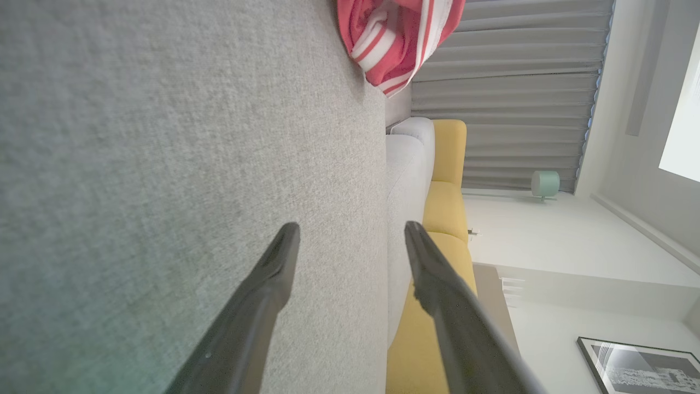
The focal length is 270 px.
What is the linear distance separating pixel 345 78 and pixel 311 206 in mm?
102

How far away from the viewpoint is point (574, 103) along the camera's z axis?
2.96 metres

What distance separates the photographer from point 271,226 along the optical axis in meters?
0.13

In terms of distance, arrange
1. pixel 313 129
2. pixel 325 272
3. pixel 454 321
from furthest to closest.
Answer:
pixel 325 272 > pixel 313 129 > pixel 454 321

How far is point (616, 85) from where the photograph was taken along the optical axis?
2.75 metres

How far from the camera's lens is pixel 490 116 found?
327.0 centimetres

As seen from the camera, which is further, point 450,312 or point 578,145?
point 578,145

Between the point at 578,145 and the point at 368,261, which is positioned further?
the point at 578,145

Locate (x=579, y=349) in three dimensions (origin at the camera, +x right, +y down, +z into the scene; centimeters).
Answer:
(134.1, 81.6, 149.6)

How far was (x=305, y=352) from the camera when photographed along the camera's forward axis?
0.554 feet

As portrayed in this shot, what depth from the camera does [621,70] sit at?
2.69 meters

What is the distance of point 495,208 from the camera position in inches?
114.69

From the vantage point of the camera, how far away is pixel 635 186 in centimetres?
262.3

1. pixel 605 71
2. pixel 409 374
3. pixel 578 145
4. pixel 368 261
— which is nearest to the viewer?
pixel 368 261

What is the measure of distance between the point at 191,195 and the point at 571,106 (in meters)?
4.07

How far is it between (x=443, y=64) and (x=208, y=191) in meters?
3.77

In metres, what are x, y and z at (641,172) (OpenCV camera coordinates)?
(2.965, -0.379, 2.571)

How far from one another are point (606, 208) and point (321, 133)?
3.91 m

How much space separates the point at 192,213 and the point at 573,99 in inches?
160.21

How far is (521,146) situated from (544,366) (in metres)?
2.71

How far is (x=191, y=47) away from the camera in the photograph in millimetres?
84

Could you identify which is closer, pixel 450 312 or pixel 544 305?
pixel 450 312

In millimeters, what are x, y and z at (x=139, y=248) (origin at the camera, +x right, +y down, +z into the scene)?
(-62, 12, 77)
